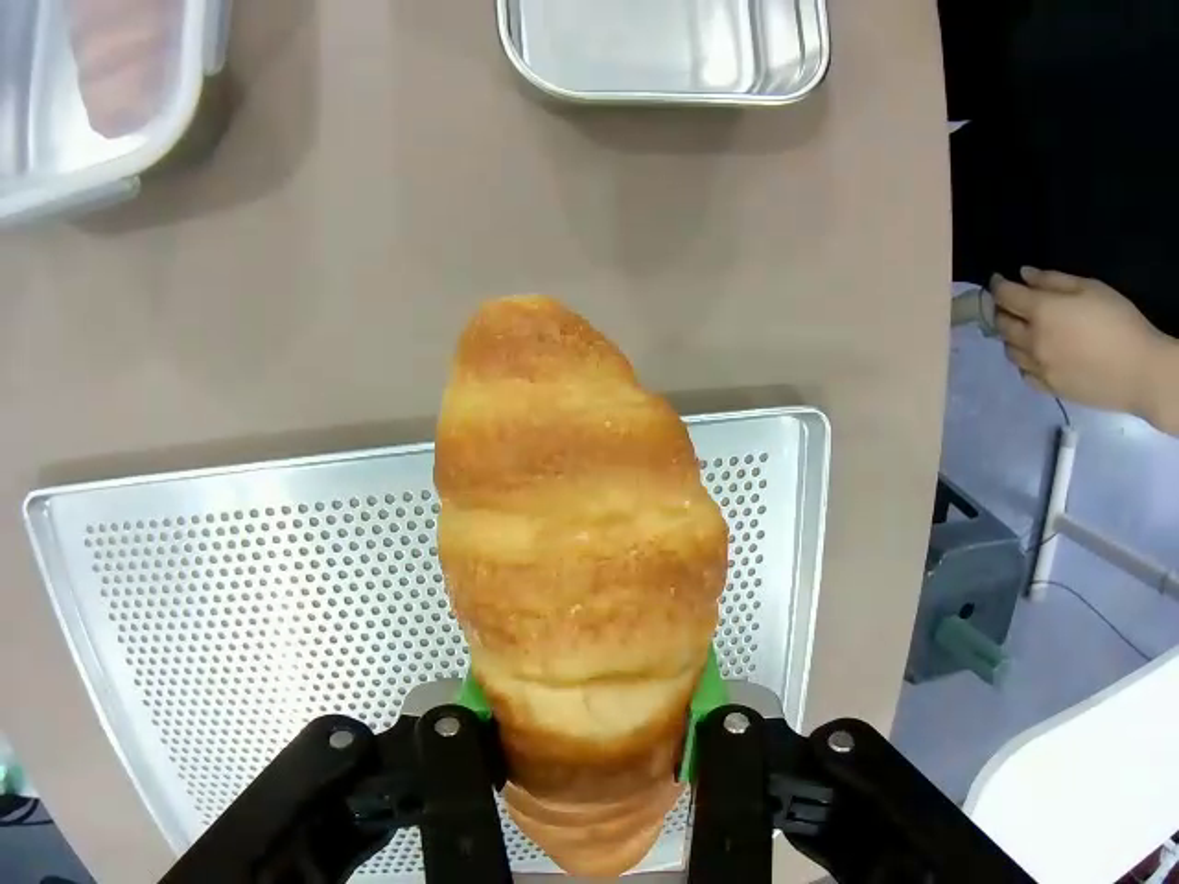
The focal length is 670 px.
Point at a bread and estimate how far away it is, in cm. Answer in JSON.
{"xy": [579, 535], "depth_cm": 10.0}
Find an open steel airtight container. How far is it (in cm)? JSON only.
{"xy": [664, 46], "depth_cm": 25.5}
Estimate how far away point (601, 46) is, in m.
0.25
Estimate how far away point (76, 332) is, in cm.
23.9
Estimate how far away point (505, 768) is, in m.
0.11
